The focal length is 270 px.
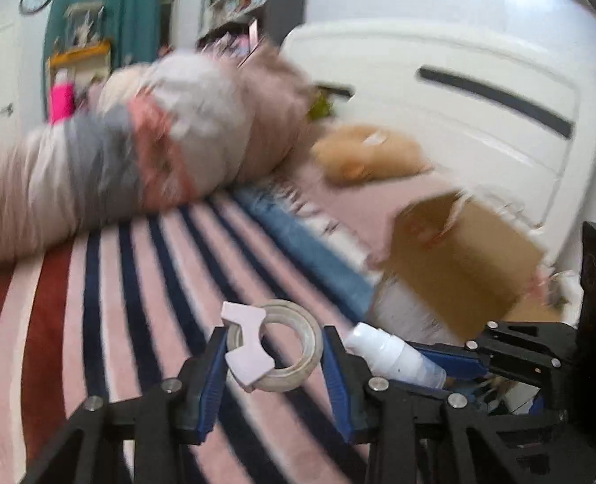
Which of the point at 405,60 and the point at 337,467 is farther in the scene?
the point at 405,60

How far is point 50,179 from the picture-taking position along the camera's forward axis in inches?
13.17

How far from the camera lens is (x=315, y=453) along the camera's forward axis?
20.3cm

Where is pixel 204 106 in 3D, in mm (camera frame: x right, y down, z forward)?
(-181, -276, 476)

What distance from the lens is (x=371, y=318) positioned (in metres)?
0.354

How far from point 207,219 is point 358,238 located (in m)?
0.310

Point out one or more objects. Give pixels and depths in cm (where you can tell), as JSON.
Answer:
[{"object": "clear tape roll", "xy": [276, 353]}, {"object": "bottle", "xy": [390, 355]}, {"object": "white headboard", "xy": [475, 96], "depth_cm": 58.9}, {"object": "striped blanket", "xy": [107, 317], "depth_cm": 29.8}, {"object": "open cardboard box", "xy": [457, 264], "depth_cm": 20.3}, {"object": "rolled quilt", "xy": [120, 171], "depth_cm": 44.0}]

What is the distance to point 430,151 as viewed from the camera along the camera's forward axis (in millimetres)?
762

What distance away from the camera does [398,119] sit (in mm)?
831

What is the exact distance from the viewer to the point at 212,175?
58.3 cm

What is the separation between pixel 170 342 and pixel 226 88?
488mm

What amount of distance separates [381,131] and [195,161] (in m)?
0.526

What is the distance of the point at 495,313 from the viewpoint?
0.599ft

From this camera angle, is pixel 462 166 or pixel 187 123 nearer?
pixel 187 123

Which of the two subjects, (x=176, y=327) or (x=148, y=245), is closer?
(x=176, y=327)

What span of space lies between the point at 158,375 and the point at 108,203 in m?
0.377

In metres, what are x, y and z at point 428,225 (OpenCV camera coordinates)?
(0.169, -0.024, 0.324)

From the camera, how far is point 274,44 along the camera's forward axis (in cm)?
124.2
